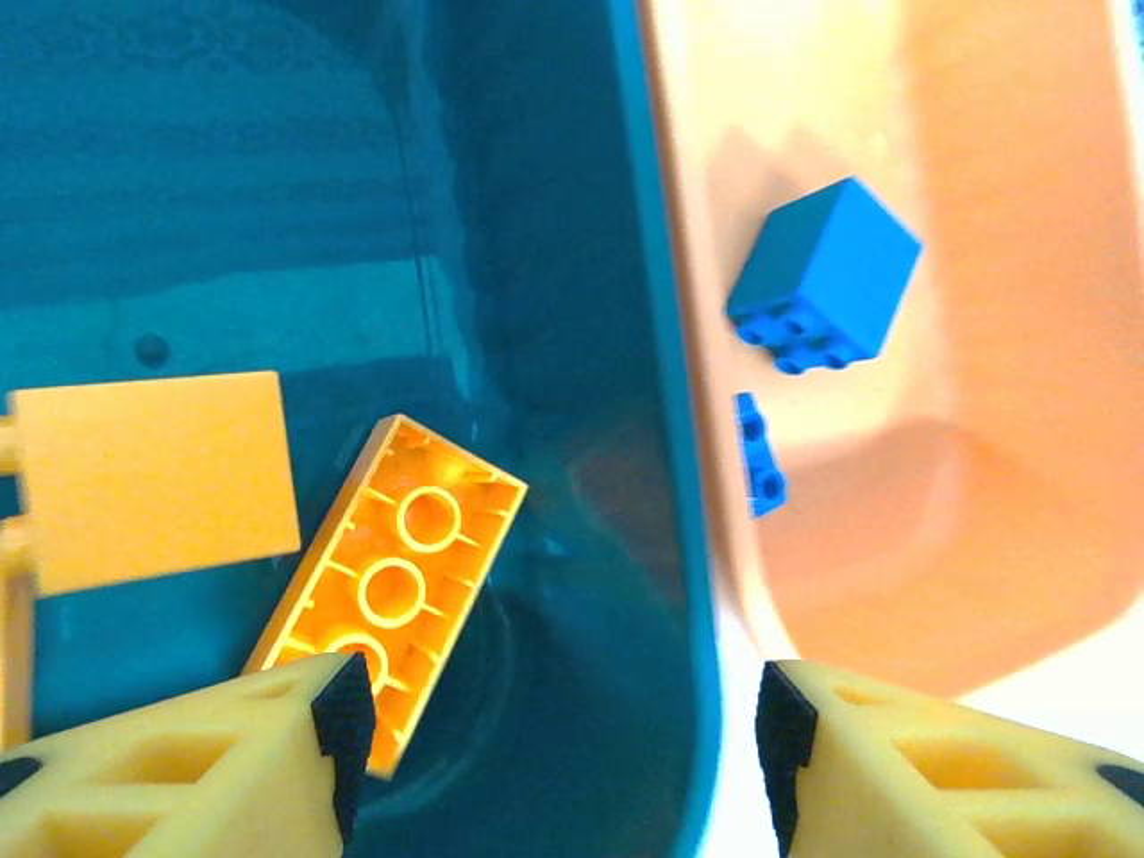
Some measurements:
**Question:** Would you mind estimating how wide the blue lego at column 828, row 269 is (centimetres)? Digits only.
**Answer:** 4.2

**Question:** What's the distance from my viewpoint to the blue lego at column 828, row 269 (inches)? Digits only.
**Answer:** 7.1

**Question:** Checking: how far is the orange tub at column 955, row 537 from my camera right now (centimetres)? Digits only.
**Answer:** 23.4

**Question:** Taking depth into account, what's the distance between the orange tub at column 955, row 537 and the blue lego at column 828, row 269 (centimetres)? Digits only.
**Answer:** 11.3

